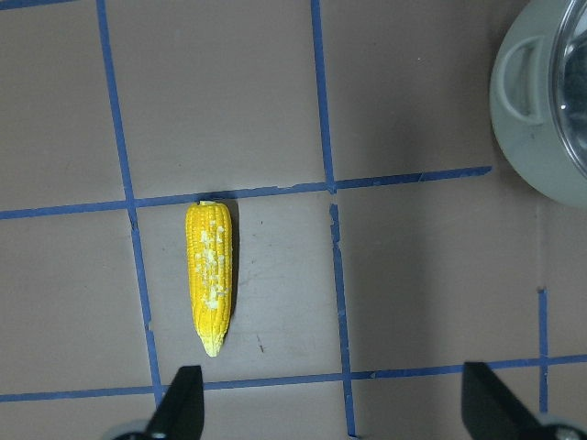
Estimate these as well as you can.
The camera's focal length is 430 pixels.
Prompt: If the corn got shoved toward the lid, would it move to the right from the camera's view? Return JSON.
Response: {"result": "yes"}

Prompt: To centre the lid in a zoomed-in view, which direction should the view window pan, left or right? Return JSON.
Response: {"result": "right"}

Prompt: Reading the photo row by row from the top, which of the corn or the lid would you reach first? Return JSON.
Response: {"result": "the lid"}

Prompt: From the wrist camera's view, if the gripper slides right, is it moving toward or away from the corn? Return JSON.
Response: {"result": "away from"}

